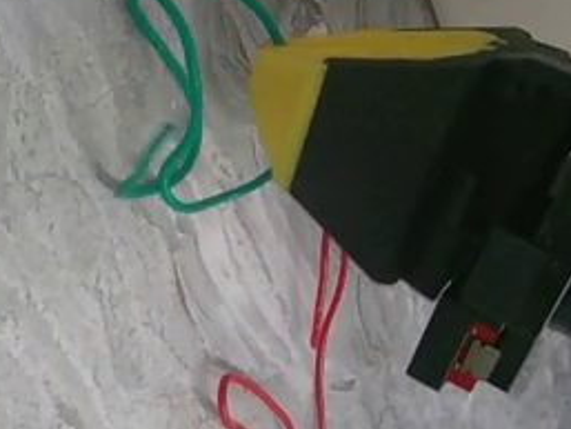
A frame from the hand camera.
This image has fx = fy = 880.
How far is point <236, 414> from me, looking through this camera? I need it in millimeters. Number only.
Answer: 310
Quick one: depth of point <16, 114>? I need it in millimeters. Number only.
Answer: 207
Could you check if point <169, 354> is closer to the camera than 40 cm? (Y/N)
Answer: Y.
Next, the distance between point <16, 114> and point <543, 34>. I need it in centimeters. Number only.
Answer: 25.6
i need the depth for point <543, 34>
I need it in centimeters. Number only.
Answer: 38.7
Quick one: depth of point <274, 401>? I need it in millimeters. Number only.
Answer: 316
